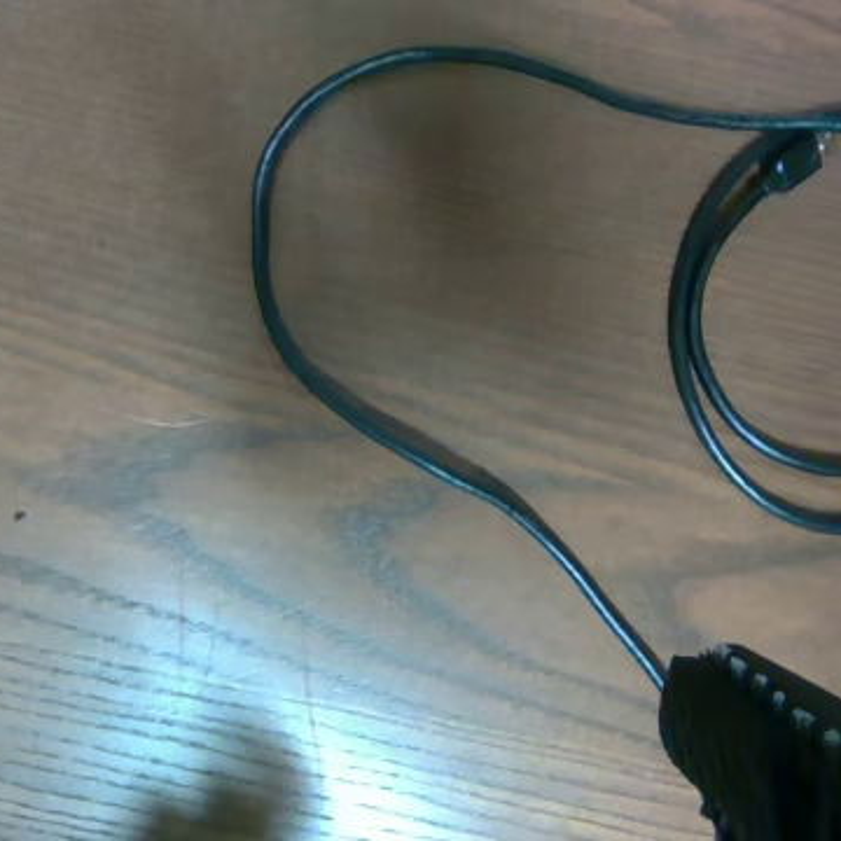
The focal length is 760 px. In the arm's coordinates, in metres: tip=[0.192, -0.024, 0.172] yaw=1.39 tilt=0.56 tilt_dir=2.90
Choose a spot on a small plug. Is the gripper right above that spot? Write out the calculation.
Small plug: at (795, 162)
Where the gripper would land: (300, 564)
Error right in the picture ≈ 0.188 m
Error up in the picture ≈ 0.155 m
Picture right, in the arm's axes = (cos(yaw), sin(yaw)) = (cos(1.39), sin(1.39)) = (0.180, 0.984)
Picture up, in the arm's axes = (-sin(yaw), cos(yaw)) = (-0.984, 0.180)
Move = error right * picture right + error up * picture up = 0.188 * (0.180, 0.984) + 0.155 * (-0.984, 0.180) = (-0.119, 0.213) m
New position = tip + move = (0.192, -0.024) + (-0.119, 0.213) = (0.073, 0.189) m
Distance to move = sqrt((-0.119)^2 + 0.213^2) = 0.244 m
Lined up (within 0.02 m)? 0.244 >= 0.02, so no
